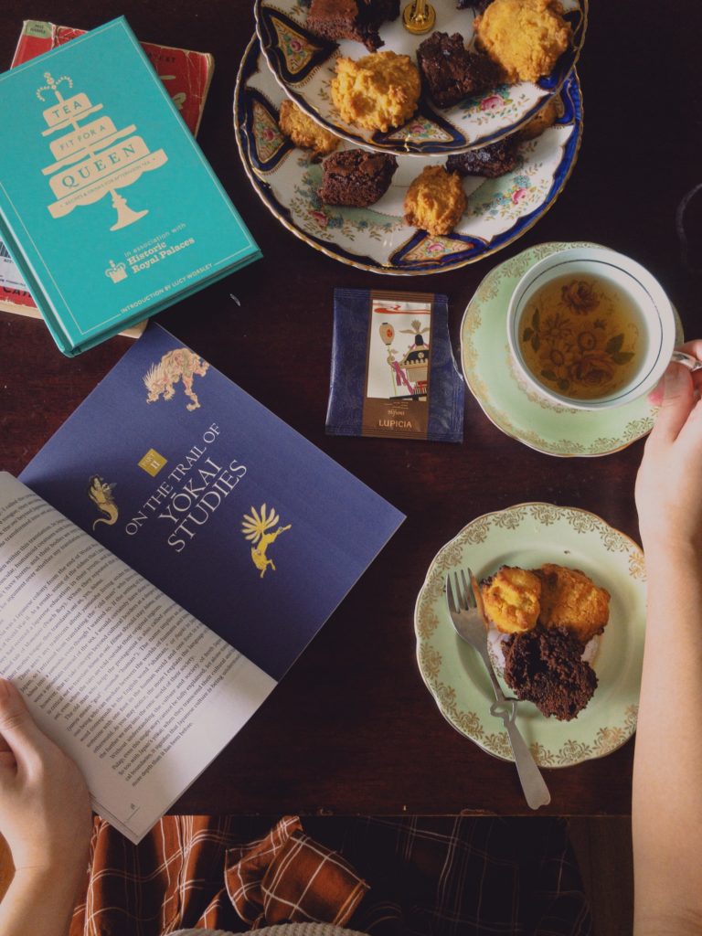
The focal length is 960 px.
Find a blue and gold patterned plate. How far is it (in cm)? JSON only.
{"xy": [386, 218], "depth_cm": 62.5}
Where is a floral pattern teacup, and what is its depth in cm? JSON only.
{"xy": [590, 327], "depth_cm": 59.8}
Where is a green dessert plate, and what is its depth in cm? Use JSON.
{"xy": [611, 657], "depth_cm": 60.9}
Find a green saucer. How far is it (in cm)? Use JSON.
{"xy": [515, 391], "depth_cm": 61.2}
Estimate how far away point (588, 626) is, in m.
0.60
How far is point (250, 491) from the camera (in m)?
0.62
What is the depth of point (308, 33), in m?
0.55
